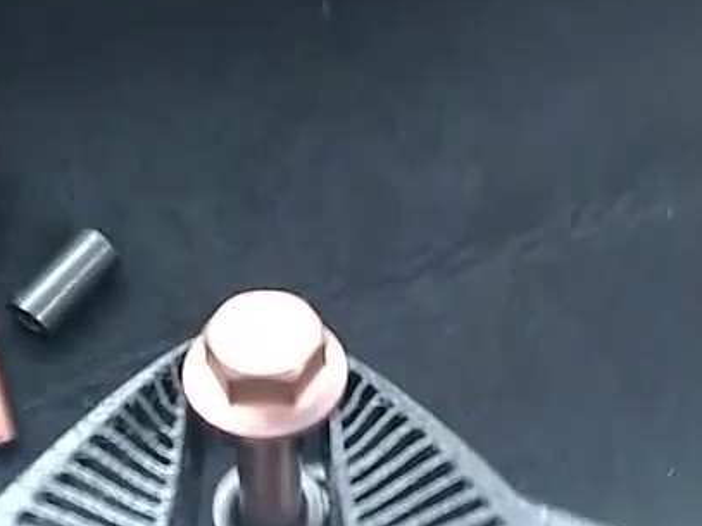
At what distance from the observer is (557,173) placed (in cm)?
35.9

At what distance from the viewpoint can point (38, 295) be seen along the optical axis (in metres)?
0.236

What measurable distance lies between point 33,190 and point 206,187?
59mm

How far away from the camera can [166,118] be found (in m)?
0.295

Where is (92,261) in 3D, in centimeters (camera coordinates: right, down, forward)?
(-8.2, -0.1, 24.8)

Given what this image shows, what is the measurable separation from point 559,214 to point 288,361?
25.7 centimetres

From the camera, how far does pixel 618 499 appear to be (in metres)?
0.292

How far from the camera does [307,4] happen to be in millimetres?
350

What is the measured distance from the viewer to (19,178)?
0.861ft

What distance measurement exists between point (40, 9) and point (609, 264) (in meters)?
0.255

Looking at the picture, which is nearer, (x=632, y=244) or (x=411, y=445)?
(x=411, y=445)

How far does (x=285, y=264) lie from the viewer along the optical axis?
0.286 meters

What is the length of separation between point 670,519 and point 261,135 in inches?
8.31

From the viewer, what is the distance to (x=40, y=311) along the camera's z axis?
0.234 m

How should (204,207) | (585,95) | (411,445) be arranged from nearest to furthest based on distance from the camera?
(411,445)
(204,207)
(585,95)

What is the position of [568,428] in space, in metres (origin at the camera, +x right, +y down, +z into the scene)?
(0.082, 0.062, 0.299)

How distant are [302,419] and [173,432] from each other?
18 mm

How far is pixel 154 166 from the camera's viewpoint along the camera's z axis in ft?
0.931

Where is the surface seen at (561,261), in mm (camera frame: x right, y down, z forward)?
(89, -1, 336)

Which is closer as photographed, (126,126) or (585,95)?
(126,126)

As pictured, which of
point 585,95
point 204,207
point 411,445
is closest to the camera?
point 411,445

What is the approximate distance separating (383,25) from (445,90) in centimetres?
4.3

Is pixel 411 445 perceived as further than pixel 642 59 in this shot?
No
